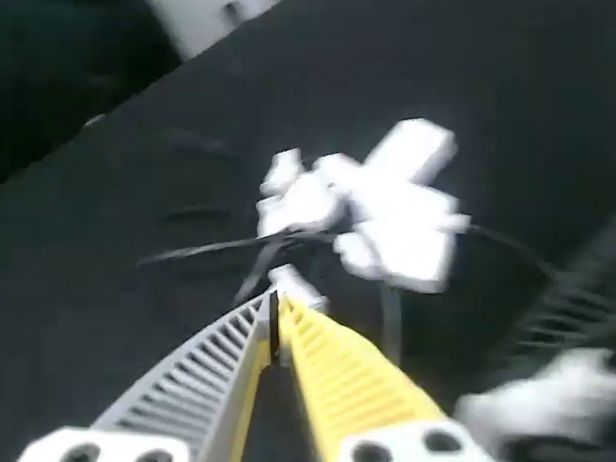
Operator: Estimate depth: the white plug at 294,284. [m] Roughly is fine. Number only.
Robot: 0.25
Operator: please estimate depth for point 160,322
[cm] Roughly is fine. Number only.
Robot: 27
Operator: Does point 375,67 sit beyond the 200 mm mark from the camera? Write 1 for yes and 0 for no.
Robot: 1
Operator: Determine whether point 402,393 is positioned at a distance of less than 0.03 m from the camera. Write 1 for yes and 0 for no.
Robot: 0
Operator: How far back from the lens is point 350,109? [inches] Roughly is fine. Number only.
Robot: 13
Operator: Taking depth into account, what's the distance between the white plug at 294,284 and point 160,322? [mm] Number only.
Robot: 92
